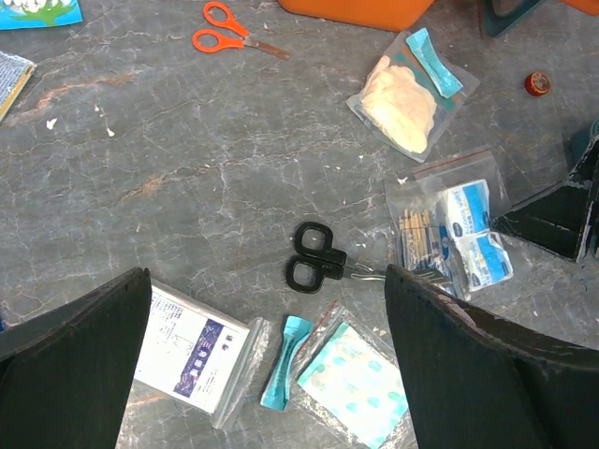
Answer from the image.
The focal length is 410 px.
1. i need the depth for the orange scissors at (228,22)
About 0.376m.
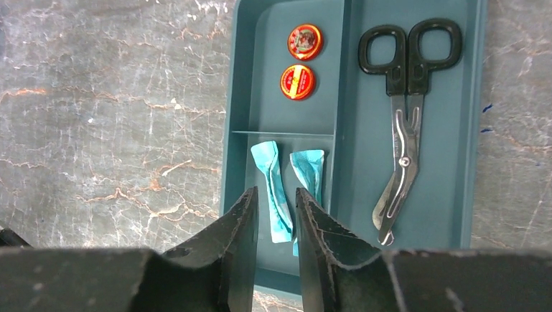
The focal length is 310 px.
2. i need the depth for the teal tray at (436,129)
About 0.195m.
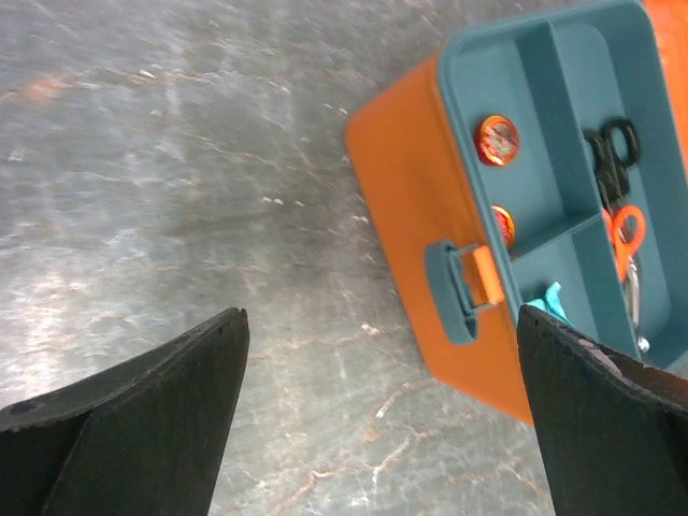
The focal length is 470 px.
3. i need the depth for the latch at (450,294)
About 0.203m.
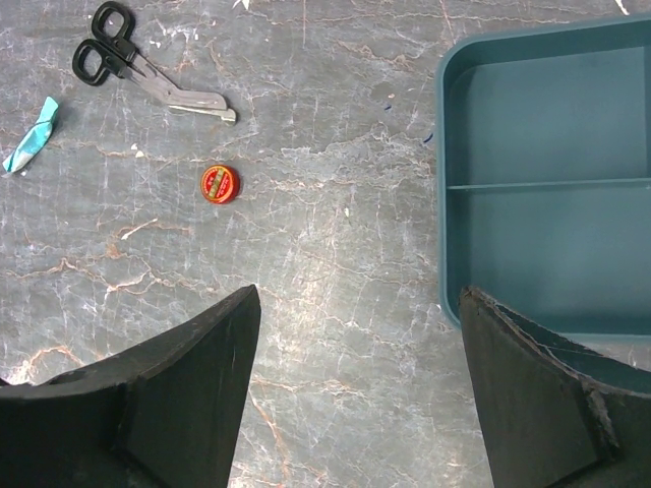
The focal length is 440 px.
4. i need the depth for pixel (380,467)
About 0.262m.
